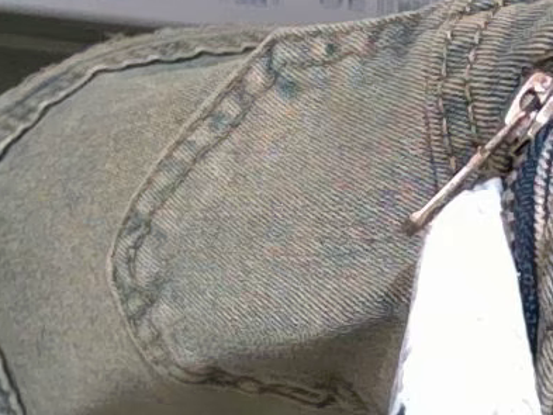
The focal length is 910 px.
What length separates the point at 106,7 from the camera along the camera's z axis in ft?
1.097

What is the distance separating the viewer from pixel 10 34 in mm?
353

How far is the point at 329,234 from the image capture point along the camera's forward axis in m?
0.144

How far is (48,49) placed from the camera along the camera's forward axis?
0.354 m

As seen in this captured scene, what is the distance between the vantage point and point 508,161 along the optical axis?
0.124m

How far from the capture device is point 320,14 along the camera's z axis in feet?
1.040
